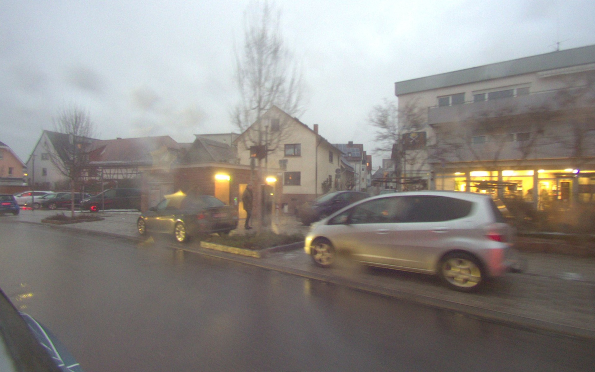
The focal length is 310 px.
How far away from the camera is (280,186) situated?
794 inches

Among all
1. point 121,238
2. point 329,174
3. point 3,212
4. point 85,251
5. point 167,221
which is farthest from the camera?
point 329,174

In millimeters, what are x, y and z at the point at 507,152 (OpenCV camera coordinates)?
(13922, -2043, 20026)

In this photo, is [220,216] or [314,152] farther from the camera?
[314,152]

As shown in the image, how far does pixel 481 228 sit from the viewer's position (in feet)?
14.8

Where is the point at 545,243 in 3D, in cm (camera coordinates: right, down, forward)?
(583, 131, 714)

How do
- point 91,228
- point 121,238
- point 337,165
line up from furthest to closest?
point 337,165, point 91,228, point 121,238

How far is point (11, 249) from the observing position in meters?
8.56

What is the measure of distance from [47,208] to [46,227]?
14.9 m

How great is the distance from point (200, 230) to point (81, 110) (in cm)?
1343

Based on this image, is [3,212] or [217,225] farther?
[3,212]

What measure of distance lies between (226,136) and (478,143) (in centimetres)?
3913

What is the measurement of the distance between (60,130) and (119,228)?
761cm

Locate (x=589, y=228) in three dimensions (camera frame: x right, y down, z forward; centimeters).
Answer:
(710, 101, 741)

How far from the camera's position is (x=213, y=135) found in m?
52.4

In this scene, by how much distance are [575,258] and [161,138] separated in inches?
2086

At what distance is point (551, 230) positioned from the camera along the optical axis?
752 cm

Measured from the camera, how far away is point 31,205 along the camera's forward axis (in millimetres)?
28385

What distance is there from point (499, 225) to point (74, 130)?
20037 mm

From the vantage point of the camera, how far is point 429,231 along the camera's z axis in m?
4.90

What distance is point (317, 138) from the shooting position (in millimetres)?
29400

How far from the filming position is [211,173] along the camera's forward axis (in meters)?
15.6
